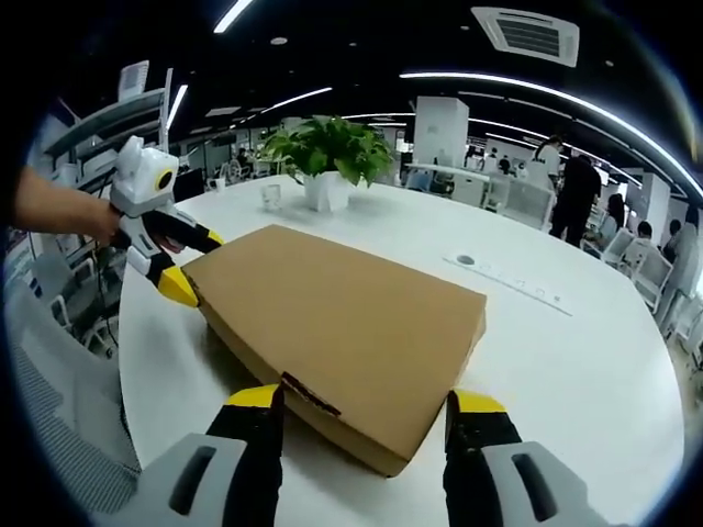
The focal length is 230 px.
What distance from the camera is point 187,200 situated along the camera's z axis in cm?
109.0

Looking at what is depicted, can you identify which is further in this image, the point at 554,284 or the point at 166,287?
the point at 554,284

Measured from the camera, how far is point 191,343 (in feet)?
0.763

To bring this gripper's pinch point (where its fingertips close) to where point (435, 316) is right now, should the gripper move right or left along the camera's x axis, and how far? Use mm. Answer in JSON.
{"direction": "right", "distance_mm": 38}

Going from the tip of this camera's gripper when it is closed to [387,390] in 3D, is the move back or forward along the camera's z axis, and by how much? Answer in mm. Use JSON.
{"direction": "back", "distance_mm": 21}

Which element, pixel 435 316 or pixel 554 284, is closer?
pixel 435 316

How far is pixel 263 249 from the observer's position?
234 millimetres

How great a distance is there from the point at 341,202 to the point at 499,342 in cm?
60.7

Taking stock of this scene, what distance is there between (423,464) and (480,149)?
7203 mm

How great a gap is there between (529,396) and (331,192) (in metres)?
0.677

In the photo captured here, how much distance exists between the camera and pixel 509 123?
13.325 ft

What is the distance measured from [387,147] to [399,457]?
723 millimetres

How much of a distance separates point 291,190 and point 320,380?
1.076 meters

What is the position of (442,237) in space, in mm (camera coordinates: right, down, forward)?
(198, -110, 546)

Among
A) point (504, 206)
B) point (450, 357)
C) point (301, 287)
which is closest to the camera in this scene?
point (450, 357)

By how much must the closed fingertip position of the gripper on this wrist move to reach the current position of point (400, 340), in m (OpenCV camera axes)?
(0.011, -0.021, 0.006)

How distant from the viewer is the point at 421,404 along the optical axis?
99mm

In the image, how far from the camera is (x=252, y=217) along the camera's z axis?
0.652 meters

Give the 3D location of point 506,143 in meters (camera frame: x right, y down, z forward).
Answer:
(4.037, -3.883, 4.680)

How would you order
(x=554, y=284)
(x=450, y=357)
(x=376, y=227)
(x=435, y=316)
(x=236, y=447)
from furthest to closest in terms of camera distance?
(x=376, y=227) > (x=554, y=284) > (x=435, y=316) > (x=450, y=357) > (x=236, y=447)

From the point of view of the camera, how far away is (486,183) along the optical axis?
254.0 centimetres

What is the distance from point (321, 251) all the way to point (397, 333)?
0.411 ft

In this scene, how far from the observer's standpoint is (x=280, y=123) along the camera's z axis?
5346mm

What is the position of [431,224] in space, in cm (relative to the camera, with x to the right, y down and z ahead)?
(19.7, -16.5, 62.8)

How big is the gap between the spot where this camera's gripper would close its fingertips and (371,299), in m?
0.058

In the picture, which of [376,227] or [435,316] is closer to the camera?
[435,316]

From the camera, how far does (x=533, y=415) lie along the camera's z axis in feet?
0.533
